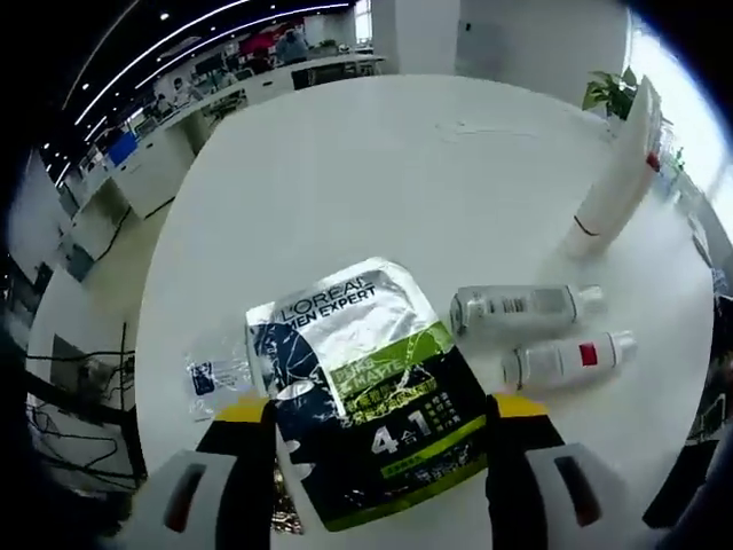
How far off is the spot at (282, 408) from whoever took this picture? (in metres) No need to be exact.
Answer:
0.13 m
am i right that the spot at (521, 254) is further from camera than the spot at (441, 492)
Answer:
yes
Find how much deeper the spot at (223, 270) is than the spot at (470, 311) in this image. (in metres) No need to be exact.
Answer:
0.06 m
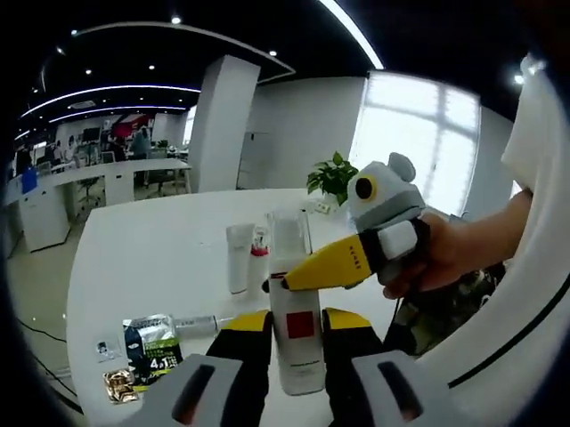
How far off is the spot at (196, 130) from whoever took this picture? (in metres) No need to be exact.
Answer:
2.39 m
am i right that the spot at (387, 140) is further from camera than the spot at (300, 246)
Answer:
yes
Find how much deeper the spot at (365, 120) is than the spot at (329, 285) in this image. (in metres) No need to be exact.
Answer:
2.10 m
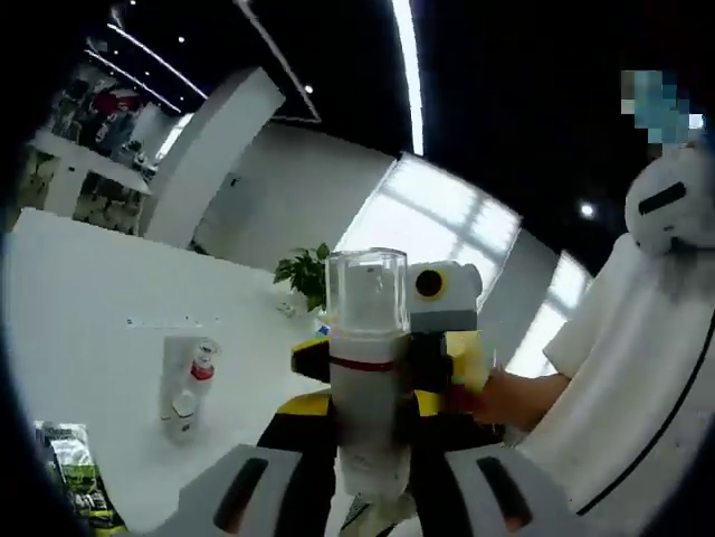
How far off is the spot at (302, 142) from whoever took this picture? (in metres) No need to be exact.
Answer:
2.87 m
am i right that the spot at (342, 153) is further from camera than the spot at (512, 350)
Answer:
yes
Find how much deeper the spot at (295, 208) is than the spot at (396, 314) in this image. (in metres) No need to be exact.
Answer:
2.66 m
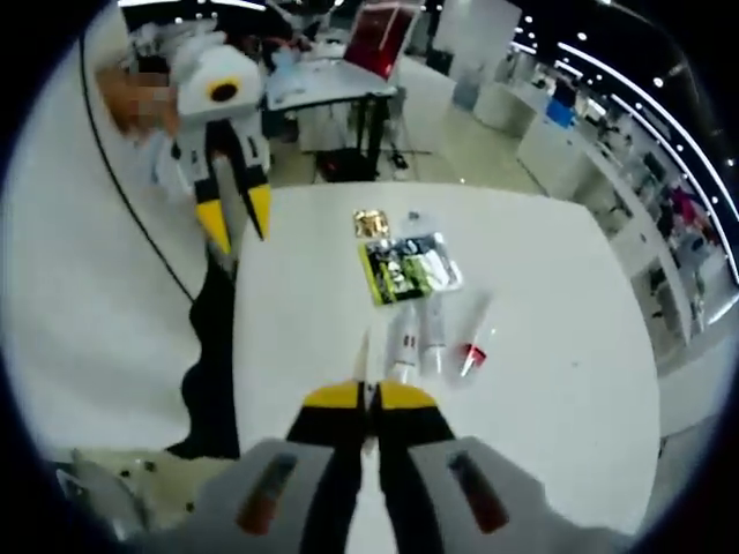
How far off is the spot at (253, 274) from whoever took this picture? (in metres) No need to be exact.
Answer:
0.35 m
am i right that the spot at (305, 90) is further from camera than the spot at (440, 151)
Answer:
no
Find how much deeper the spot at (513, 159) is than the spot at (443, 270) in this image. (in metres) No need to be exact.
Answer:
1.90 m
